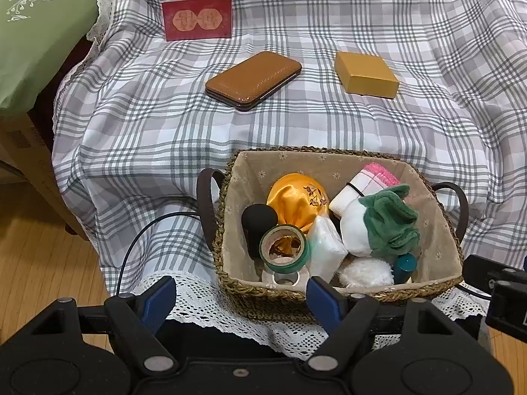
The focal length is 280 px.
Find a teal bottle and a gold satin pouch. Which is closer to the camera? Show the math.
Teal bottle: pixel (404, 266), depth ≈ 23.6 cm
Gold satin pouch: pixel (295, 199), depth ≈ 29.3 cm
Comparison: 23.6 < 29.3
Closer: teal bottle
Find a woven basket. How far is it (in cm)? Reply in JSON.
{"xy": [276, 307], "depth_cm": 21.2}
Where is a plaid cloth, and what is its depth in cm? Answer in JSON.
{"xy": [314, 123], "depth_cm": 32.0}
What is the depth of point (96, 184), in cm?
33.3
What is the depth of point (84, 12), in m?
0.336
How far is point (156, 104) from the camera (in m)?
0.365
